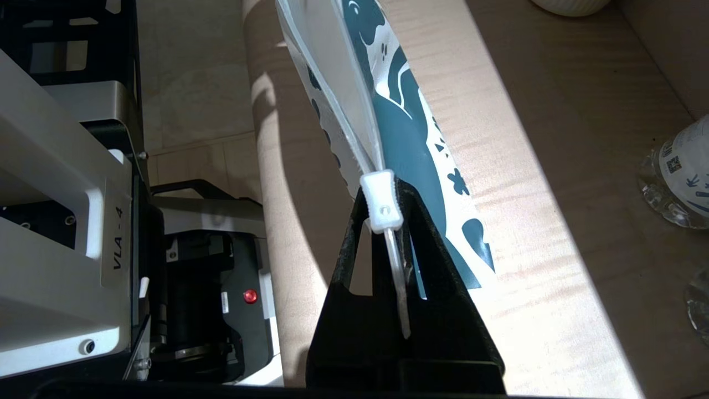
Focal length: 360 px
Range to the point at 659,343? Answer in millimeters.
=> 224 millimeters
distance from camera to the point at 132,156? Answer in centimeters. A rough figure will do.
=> 38 centimeters
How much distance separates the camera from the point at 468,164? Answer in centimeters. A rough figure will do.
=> 27 centimeters
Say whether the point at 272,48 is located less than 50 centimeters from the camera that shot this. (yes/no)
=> yes
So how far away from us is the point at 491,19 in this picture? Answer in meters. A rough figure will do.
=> 0.33 meters
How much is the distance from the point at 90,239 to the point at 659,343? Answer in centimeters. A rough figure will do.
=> 42 centimeters
